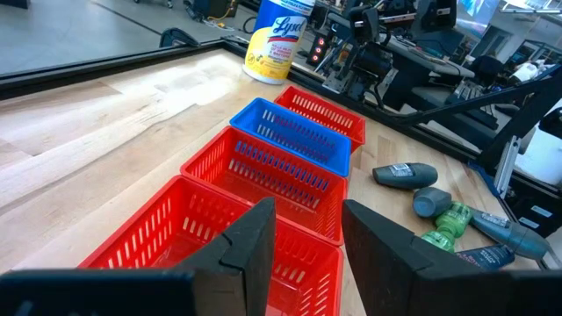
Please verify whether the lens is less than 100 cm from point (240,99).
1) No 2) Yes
2
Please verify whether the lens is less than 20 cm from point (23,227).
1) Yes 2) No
2
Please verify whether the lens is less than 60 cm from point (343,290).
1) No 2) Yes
2
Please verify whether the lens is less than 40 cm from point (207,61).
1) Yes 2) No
2
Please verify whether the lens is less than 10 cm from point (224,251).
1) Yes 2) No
1
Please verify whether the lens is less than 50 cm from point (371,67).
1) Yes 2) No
2
